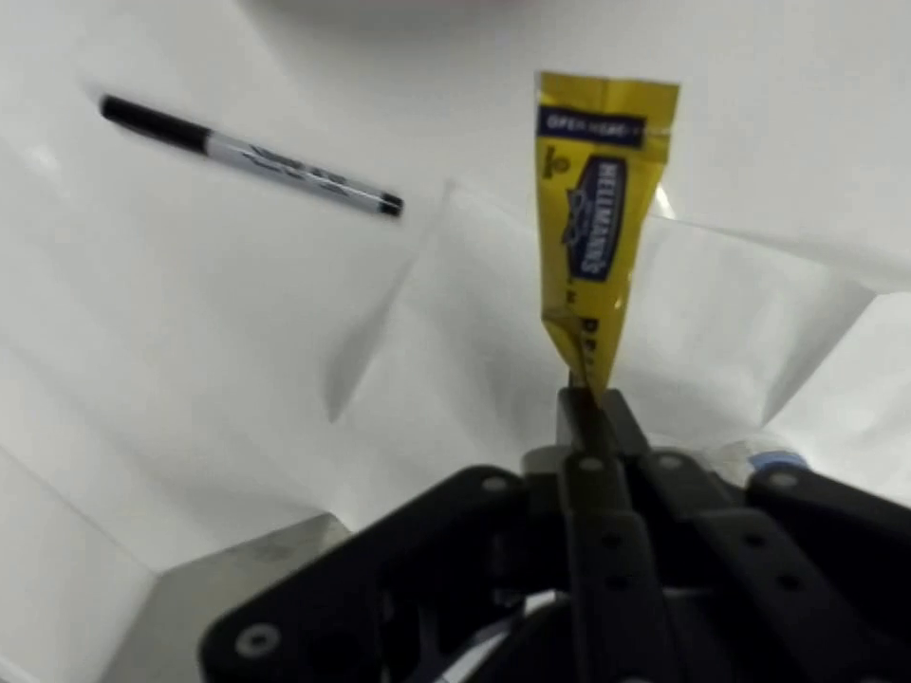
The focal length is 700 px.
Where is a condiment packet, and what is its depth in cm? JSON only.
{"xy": [603, 210], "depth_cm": 14.7}
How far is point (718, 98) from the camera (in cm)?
27.7
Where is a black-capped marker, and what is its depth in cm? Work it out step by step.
Location: (251, 156)
Opposite edges: (99, 105), (403, 211)
Apparent size = sqrt((403 - 99)**2 + (211 - 105)**2) = 322 px
True size ~ 14.6 cm
Depth = focal length * true size / apparent size = 700 * 14.6 / 322 = 31.7 cm
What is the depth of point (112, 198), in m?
0.345
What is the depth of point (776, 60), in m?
0.267
